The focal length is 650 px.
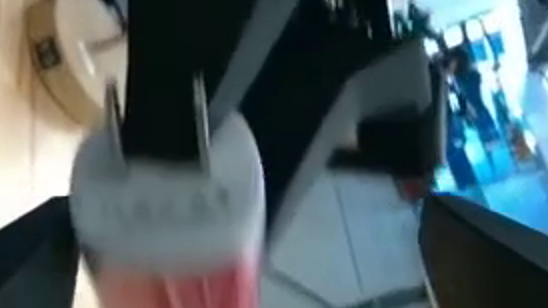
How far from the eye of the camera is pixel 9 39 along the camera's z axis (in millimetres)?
555

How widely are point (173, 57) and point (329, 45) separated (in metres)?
0.07

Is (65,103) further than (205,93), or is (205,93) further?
(65,103)

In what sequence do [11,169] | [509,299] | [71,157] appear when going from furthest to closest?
[71,157] → [11,169] → [509,299]

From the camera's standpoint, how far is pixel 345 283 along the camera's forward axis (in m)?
4.39

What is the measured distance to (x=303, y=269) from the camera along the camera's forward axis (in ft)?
12.85

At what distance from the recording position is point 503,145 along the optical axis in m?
4.34

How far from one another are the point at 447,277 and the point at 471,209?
0.01 m

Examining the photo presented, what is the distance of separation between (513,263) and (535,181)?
4492 millimetres

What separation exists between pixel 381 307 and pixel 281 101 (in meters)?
3.19

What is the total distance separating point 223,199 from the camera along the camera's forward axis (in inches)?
3.86

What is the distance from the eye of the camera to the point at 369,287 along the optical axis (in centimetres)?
433.8

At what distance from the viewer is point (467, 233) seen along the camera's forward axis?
3.79 inches

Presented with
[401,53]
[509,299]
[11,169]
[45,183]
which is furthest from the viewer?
[45,183]

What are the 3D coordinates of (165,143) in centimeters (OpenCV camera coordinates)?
(-1.7, -0.2, 10.2)

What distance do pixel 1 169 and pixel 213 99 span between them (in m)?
0.44

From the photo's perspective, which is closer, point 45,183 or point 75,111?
point 45,183

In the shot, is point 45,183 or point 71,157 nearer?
point 45,183

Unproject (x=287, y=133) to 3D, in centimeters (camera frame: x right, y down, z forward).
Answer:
(0.2, -0.5, 14.6)

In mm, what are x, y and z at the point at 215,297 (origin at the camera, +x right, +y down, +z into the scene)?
(-9, 22, 102)

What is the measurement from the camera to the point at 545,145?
4.27 meters

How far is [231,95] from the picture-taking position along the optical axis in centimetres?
10.8

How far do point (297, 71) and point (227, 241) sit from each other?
0.07m
